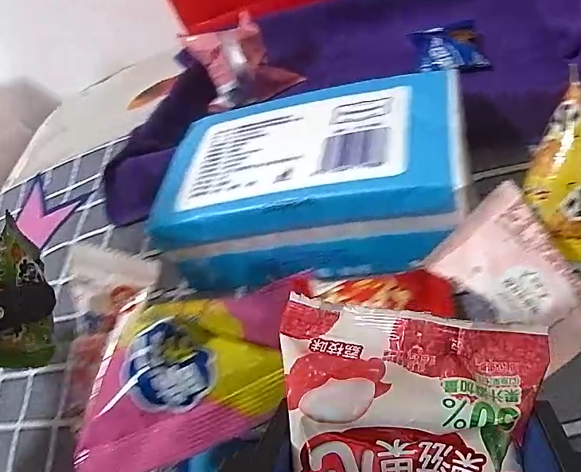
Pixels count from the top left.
How far into the scene is the red-and-white strawberry packet at pixel [397, 372], counting from the camera? Answer: roughly 4 inches
The green packet at pixel [11, 263] closer than 5.2 inches to the lens? Reply YES or NO. Answer: NO
Work out how far the surface at [290, 442] is from the camera's viewpoint. Answer: roughly 4 inches
Along the viewing direction, how far away is the purple cloth at pixel [373, 38]? Answer: roughly 16 inches
For this image, is the pink-and-yellow packet at pixel [175, 390] less than 4.5 inches away from the camera? Reply YES or NO. Answer: NO
What's the front-to-back distance from the blue box at pixel [310, 165] to the surface at [121, 77], relative to the camera? Answer: roughly 15 inches
how far away is the surface at [321, 146] from the camera in this shot Answer: roughly 9 inches
Is it the surface at [231, 116] or the surface at [141, 40] that's farther from the camera? Answer: the surface at [141, 40]
